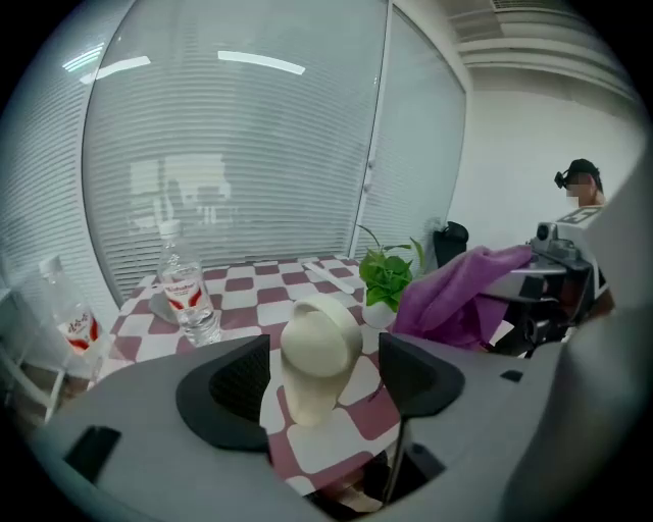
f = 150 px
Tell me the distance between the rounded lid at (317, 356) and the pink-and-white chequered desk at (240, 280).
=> 44.0cm
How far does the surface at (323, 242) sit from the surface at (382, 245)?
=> 40.3cm
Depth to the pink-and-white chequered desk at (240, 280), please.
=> 43.6cm
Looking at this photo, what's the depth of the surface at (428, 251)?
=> 128.8cm
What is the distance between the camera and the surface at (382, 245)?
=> 90.2cm
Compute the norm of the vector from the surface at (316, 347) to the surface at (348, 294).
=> 38.4cm
